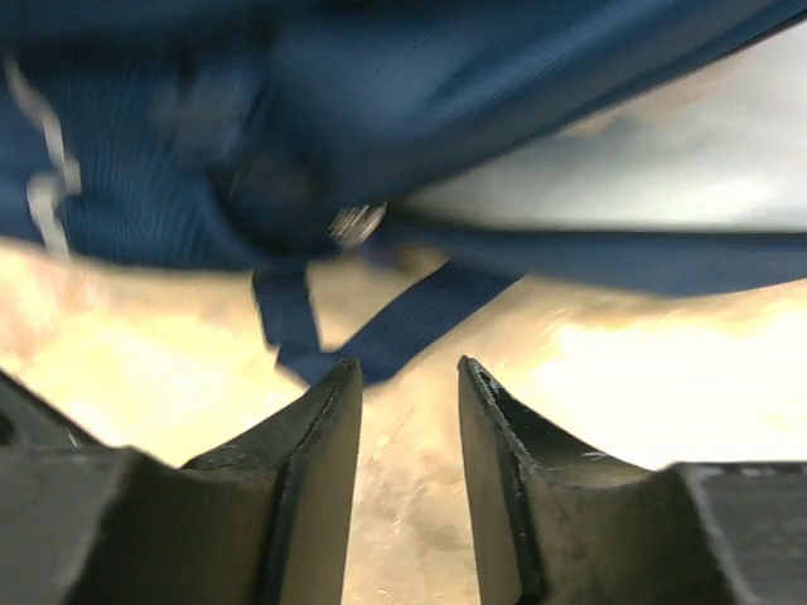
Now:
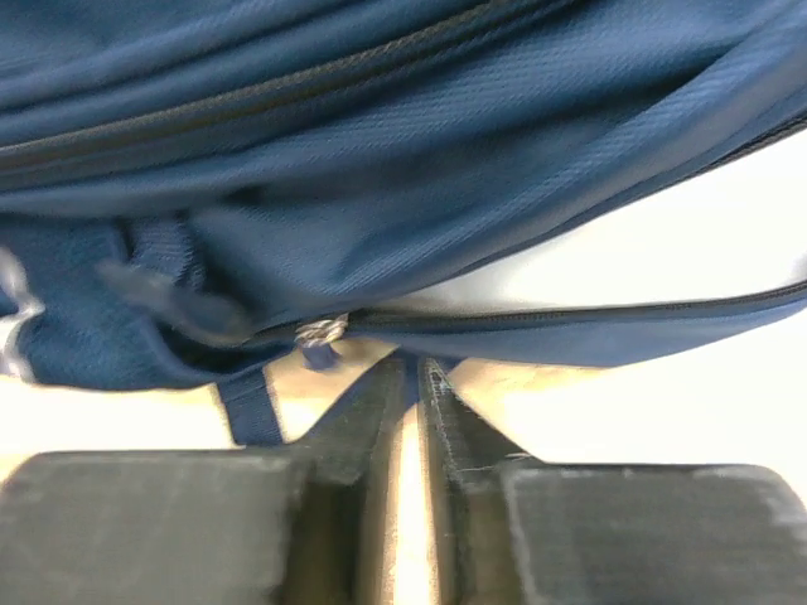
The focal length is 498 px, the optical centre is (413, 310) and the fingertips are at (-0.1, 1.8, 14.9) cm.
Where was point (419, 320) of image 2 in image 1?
[468, 230]
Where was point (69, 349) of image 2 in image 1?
[113, 216]
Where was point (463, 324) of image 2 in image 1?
[520, 237]
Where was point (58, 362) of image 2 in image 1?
[100, 231]
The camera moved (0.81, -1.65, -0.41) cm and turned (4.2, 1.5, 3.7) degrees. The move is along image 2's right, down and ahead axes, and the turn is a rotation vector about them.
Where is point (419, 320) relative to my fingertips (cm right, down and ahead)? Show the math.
In image 1: (468, 230)
Lens distortion: small
Without the rotation = (468, 230) rotated by (-4.2, -1.5, -3.7) degrees = (450, 264)
Disparity in y = 264 - 320 = -56 px
Pixels from centre = 264 - 310 = -46 px
Depth = (focal length · move down - pixels from centre · move ahead) / disparity = (498 · (-1.65) - (-46) · (-0.41)) / (-56) = (-821.7 - 18.86) / (-56) = -840.56 / (-56) = 15.0 cm
Right of the camera = (x - centre x) · depth / focal length = (419 - 413) · 15.0 / 498 = 0.2 cm
Down from the camera = (y - centre y) · depth / focal length = (320 - 310) · 15.0 / 498 = 0.3 cm
From the fingertips = (right, down, depth) - fingertips = (0.2, 0.3, 15.0) - (-0.1, 1.8, 14.9) = (0.3, -1.5, 0.1) cm
Would the fingertips close on that exact spot? maybe
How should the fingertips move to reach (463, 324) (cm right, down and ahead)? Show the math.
In image 1: (520, 237)
Lens distortion: small
Without the rotation = (520, 237) rotated by (-4.2, -1.5, -3.7) degrees = (502, 268)
Disparity in y = 268 - 324 = -56 px
Pixels from centre = 268 - 310 = -42 px
Depth = (focal length · move down - pixels from centre · move ahead) / disparity = (498 · (-1.65) - (-42) · (-0.41)) / (-56) = (-821.7 - 17.22) / (-56) = -838.92 / (-56) = 15.0 cm
Right of the camera = (x - centre x) · depth / focal length = (463 - 413) · 15.0 / 498 = 1.5 cm
Down from the camera = (y - centre y) · depth / focal length = (324 - 310) · 15.0 / 498 = 0.4 cm
From the fingertips = (right, down, depth) - fingertips = (1.5, 0.4, 15.0) - (-0.1, 1.8, 14.9) = (1.6, -1.4, 0.1) cm
Would the fingertips close on that exact spot? maybe
